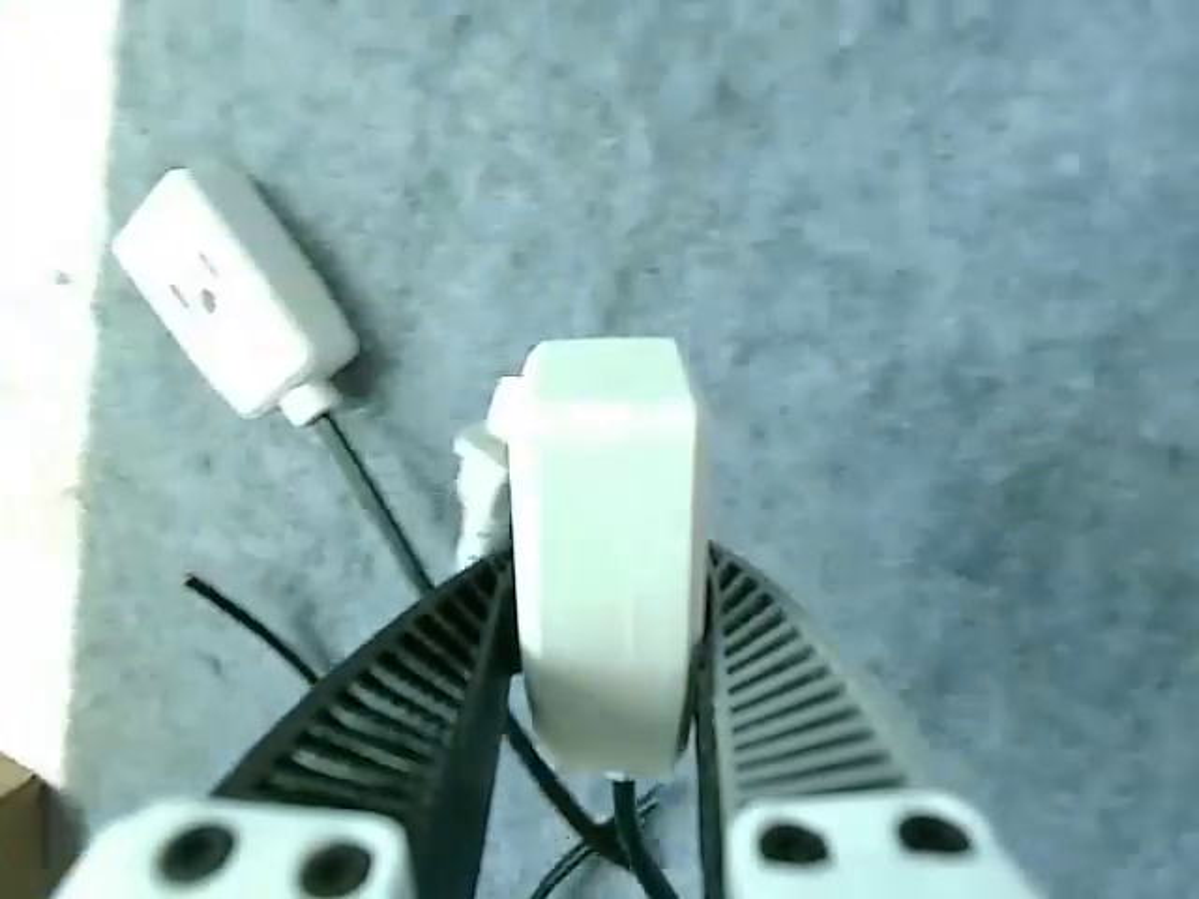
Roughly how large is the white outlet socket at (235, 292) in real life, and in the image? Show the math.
True size ≈ 5.2 cm
Edges: (155, 183), (303, 384)
Size in the image = sqrt((303 - 155)^2 + (384 - 183)^2) = 250 px
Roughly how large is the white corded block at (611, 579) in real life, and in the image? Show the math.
True size ≈ 6.0 cm
Edges: (597, 339), (624, 779)
Size in the image = sqrt((624 - 597)^2 + (779 - 339)^2) = 441 px
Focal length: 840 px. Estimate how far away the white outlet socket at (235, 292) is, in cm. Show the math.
Distance from the camera = focal length * true size / size in the image = 840 * 5.2 / 250 = 17.5 cm
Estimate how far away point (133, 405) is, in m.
0.228
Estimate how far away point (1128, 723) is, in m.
0.154
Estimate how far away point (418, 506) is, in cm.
20.2
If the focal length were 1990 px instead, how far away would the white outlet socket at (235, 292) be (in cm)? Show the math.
Distance from the camera = focal length * true size / size in the image = 1990 * 5.2 / 250 = 41.4 cm
